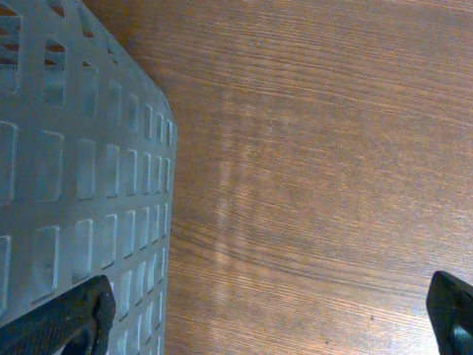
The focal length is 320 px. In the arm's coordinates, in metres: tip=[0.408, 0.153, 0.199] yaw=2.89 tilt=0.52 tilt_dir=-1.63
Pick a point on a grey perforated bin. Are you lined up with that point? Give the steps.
Grey perforated bin: at (67, 134)
Spot straight below the gripper: (295, 225)
Gap right in the image ≈ -0.088 m
Gap up in the image ≈ 0.053 m
Image right, in the arm's axes = (cos(yaw), sin(yaw)) = (cos(2.89), sin(2.89)) = (-0.969, 0.249)
Image up, in the arm's axes = (-sin(yaw), cos(yaw)) = (-0.249, -0.969)
Move = gap right * image right + gap up * image up = -0.088 * (-0.969, 0.249) + 0.053 * (-0.249, -0.969) = (0.072, -0.073) m
Goal = tip + move = (0.408, 0.153) + (0.072, -0.073) = (0.480, 0.080) m
Distance to move = sqrt(0.072^2 + (-0.073)^2) = 0.103 m
Lined up (within 0.02 m)? 0.103 >= 0.02, so no
